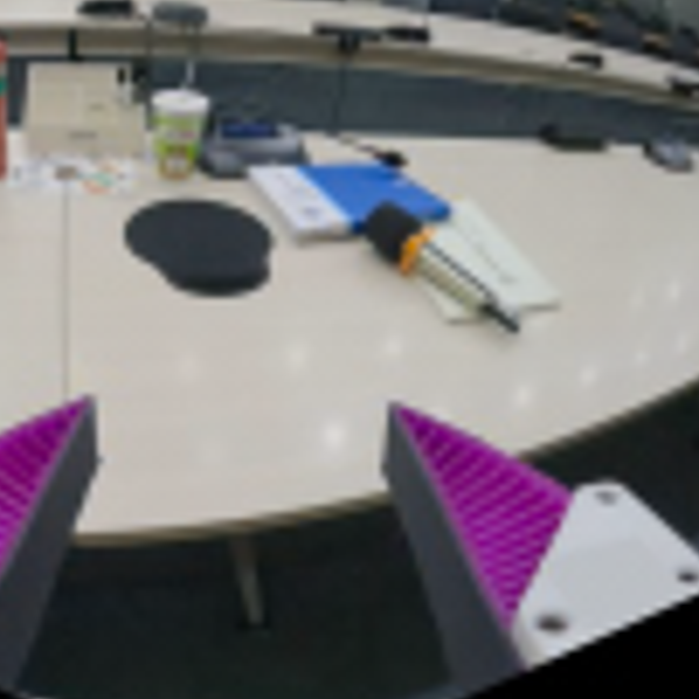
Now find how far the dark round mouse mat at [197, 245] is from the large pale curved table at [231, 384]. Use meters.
around 0.262 meters
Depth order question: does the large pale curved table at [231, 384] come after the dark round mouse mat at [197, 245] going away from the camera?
no
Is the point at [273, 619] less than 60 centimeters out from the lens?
no
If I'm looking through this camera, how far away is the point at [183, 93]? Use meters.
around 0.905 meters
